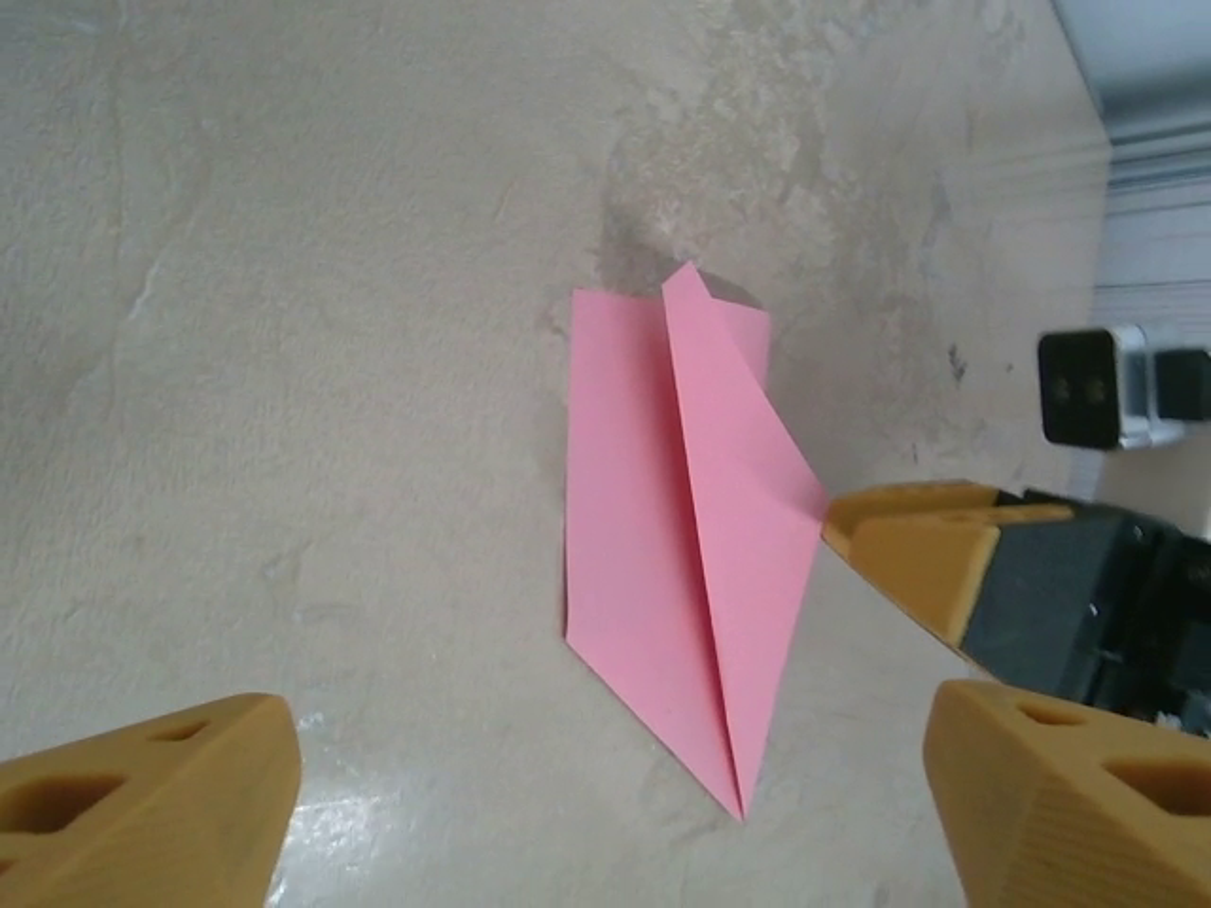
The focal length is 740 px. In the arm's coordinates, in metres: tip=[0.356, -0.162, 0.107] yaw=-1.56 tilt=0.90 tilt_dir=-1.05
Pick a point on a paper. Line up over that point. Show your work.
Paper: pixel (695, 500)
Spot straight below the gripper: (288, 591)
Error right in the image ≈ 0.135 m
Error up in the image ≈ 0.008 m
Image right, in the arm's axes = (cos(yaw), sin(yaw)) = (cos(-1.56), sin(-1.56)) = (0.011, -1.000)
Image up, in the arm's axes = (-sin(yaw), cos(yaw)) = (1.000, 0.011)
Move = error right * image right + error up * image up = 0.135 * (0.011, -1.000) + 0.008 * (1.000, 0.011) = (0.009, -0.135) m
Goal = tip + move = (0.356, -0.162) + (0.009, -0.135) = (0.365, -0.297) m
Length of the move = sqrt(0.009^2 + (-0.135)^2) = 0.135 m
Lined up to begin with (within 0.02 m)? 0.135 >= 0.02, so no
